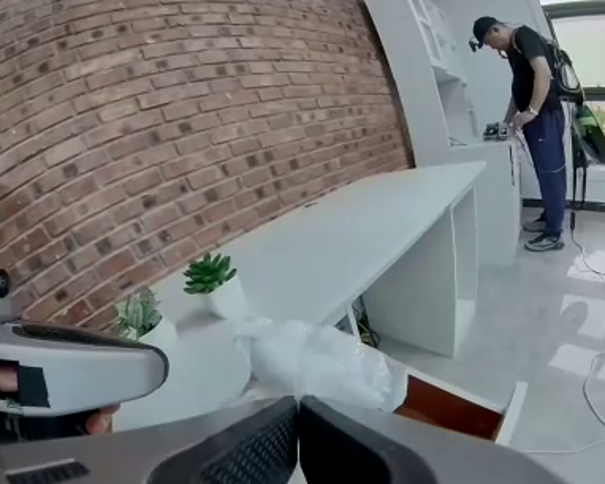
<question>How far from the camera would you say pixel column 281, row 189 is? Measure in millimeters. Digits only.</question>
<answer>953</answer>
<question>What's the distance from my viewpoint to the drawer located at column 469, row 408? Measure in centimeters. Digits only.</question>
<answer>22.9</answer>
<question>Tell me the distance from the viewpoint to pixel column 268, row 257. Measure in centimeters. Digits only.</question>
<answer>51.1</answer>
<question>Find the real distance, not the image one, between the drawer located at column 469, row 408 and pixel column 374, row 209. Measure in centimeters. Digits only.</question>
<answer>47.8</answer>
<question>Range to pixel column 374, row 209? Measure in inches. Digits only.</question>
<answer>23.7</answer>
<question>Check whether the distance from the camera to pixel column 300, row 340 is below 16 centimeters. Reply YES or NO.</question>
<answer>YES</answer>
